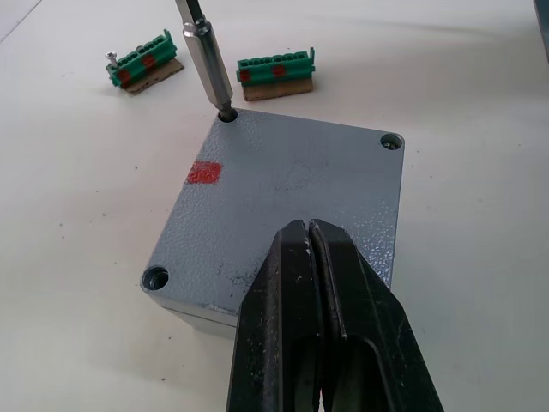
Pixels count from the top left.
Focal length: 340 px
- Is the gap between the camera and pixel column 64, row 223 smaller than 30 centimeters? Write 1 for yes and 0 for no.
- 1
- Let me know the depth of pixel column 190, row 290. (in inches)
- Around 3.8 inches.
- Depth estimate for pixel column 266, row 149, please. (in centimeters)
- Roughly 12.2 centimeters from the viewpoint.
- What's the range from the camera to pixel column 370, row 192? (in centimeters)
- Maybe 11.0 centimeters.
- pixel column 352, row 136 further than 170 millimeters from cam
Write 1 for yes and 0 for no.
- 0
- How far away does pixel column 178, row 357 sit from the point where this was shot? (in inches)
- Close to 5.6 inches.
